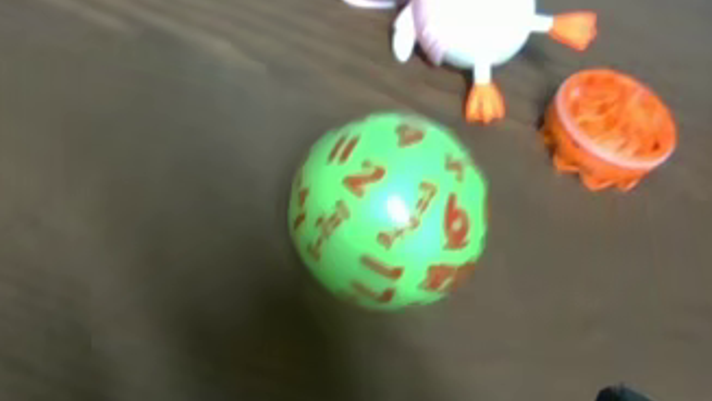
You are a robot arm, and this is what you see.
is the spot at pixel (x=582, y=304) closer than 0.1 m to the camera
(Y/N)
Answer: N.
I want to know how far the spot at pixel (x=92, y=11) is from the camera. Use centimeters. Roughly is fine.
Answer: 30 cm.
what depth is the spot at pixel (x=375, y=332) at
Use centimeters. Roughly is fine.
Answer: 26 cm.
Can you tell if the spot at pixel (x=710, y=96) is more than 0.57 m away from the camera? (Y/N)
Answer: N.
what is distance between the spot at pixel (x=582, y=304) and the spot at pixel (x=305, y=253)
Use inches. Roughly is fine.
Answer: 5 in.
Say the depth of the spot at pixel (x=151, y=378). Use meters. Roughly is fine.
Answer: 0.23 m.
